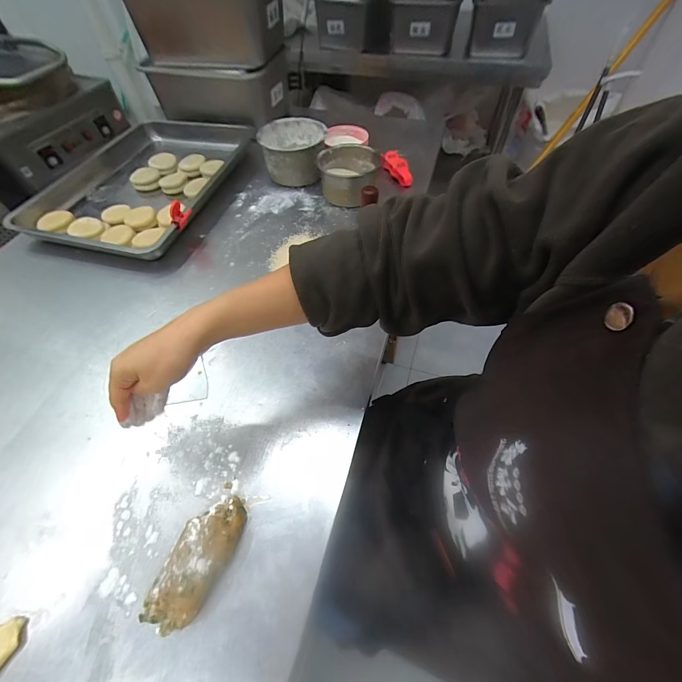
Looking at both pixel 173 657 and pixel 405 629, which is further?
pixel 405 629

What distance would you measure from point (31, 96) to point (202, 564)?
1770 mm

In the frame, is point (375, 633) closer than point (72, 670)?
No

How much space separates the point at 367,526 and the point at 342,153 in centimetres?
73.5

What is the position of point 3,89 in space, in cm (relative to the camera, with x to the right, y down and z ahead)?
(-119.5, -89.1, 116.8)

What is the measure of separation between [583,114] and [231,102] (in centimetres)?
150.0

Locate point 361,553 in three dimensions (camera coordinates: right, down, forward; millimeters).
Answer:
(26, 278, 431)

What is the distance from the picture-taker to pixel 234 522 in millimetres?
357

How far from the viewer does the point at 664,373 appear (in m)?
0.138

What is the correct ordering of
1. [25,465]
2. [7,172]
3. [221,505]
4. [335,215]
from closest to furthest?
[221,505] < [25,465] < [335,215] < [7,172]

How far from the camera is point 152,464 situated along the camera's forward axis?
1.367 ft

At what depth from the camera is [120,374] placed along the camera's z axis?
0.305 metres

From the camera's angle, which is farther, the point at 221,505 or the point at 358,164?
the point at 358,164

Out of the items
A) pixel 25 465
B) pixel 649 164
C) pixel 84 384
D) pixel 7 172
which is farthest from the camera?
pixel 7 172

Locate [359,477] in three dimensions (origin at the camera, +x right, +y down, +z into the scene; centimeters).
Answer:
(2.7, 19.5, 46.9)

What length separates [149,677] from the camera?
30.7 cm

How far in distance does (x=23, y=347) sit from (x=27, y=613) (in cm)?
37.3

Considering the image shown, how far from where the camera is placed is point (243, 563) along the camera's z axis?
13.90 inches

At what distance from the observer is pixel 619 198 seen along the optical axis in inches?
6.93

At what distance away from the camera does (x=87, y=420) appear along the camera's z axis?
1.475 feet

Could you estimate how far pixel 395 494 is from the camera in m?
0.456

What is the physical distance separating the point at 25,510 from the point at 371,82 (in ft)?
6.215

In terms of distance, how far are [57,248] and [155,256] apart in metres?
0.212
